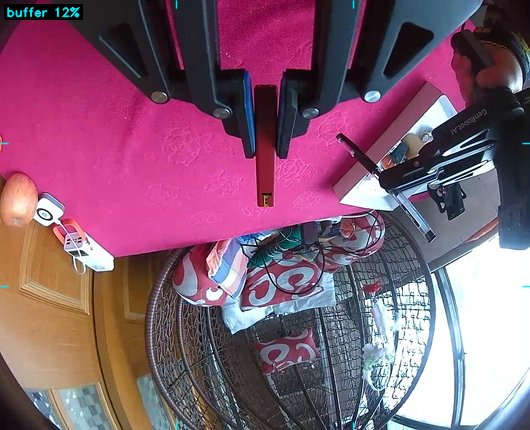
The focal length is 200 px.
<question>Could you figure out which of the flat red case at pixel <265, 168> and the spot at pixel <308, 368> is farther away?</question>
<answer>the spot at pixel <308, 368></answer>
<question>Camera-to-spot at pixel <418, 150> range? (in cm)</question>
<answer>29.5 centimetres</answer>
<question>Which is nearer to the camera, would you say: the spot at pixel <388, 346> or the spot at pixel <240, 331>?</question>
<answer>the spot at pixel <388, 346></answer>
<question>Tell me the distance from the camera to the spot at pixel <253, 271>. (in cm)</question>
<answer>81.3 centimetres</answer>
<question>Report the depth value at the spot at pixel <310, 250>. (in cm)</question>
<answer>78.0 centimetres</answer>
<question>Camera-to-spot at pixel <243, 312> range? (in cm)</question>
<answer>83.4 centimetres</answer>
